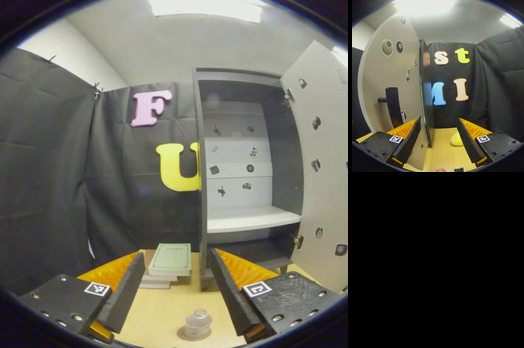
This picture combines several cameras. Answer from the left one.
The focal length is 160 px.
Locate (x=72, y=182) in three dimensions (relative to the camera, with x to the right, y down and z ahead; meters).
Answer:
(-0.656, 0.059, 0.837)

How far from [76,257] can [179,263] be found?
27.50 inches

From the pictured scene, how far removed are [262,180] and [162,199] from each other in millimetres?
583

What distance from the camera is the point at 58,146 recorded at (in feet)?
2.420

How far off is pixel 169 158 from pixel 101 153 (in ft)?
1.572

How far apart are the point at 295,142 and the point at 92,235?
132.1 cm

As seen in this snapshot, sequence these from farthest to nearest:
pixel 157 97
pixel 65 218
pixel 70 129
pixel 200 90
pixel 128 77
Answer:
pixel 128 77 → pixel 157 97 → pixel 70 129 → pixel 65 218 → pixel 200 90

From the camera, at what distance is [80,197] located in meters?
0.891

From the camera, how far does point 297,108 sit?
367 mm

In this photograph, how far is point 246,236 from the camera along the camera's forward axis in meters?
0.669

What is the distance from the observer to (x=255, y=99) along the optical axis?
64.9 centimetres

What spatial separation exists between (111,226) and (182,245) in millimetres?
521

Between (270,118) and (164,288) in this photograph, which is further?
(270,118)

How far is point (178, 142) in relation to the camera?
94.7 cm

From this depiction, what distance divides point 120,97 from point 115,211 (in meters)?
0.962

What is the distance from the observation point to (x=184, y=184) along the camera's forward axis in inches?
34.82

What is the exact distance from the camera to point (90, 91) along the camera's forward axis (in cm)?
98.0

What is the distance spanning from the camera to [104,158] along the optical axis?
961 mm

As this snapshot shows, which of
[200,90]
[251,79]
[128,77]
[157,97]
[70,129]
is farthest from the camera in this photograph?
[128,77]

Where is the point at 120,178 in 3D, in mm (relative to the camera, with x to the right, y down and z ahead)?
(-346, 30, 953)

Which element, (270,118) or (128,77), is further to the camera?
(128,77)

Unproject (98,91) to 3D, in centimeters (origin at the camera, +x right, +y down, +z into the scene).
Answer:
(-68.4, -84.6, 107.5)

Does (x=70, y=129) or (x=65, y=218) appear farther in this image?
(x=70, y=129)
